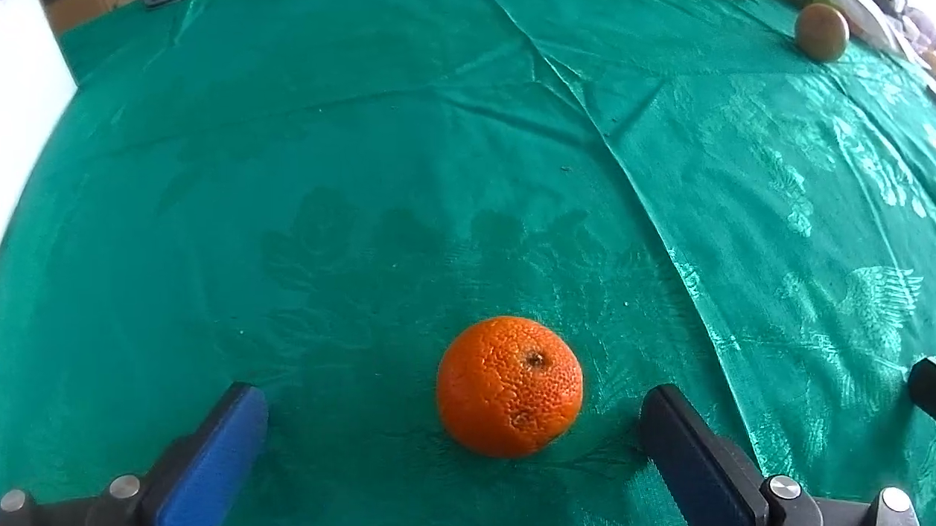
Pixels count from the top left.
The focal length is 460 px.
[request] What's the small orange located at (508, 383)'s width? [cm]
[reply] 3.2 centimetres
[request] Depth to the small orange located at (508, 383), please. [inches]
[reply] It's about 3.6 inches away.
